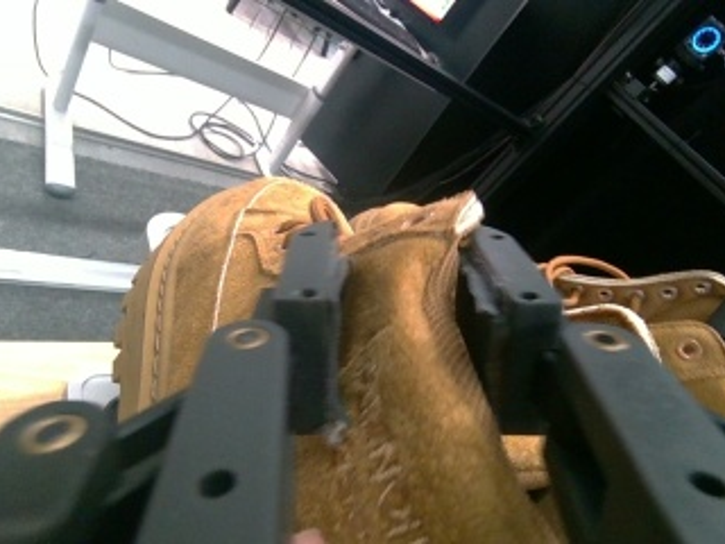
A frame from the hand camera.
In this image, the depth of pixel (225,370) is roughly 0.07 metres.
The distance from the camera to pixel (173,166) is 1.65 metres.
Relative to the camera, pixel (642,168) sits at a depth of 1.26 metres.
